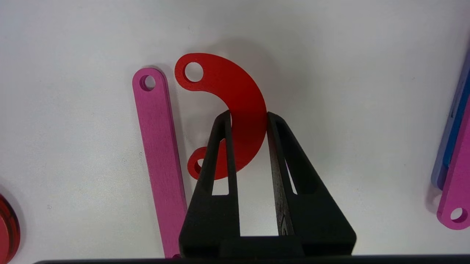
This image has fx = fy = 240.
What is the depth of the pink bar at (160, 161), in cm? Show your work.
True size ≈ 2.0 cm
Edge pixels: (147, 164), (178, 158)
Size in pixels = sqrt((178 - 147)^2 + (164 - 158)^2) = 32 px
Distance from the camera = focal length * true size / size in pixels = 240 * 2.0 / 32 = 15.0 cm
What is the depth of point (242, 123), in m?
0.125
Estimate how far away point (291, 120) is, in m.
0.141
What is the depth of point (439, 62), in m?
0.132
